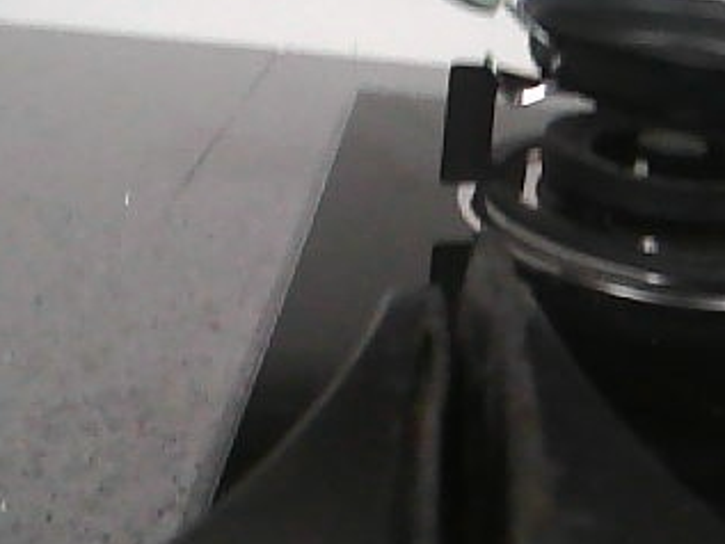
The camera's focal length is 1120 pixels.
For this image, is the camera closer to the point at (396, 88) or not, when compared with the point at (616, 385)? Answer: Nope
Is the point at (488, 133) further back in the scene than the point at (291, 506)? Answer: Yep
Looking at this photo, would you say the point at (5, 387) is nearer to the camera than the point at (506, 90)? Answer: Yep
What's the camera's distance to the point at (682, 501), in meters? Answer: 0.074 meters
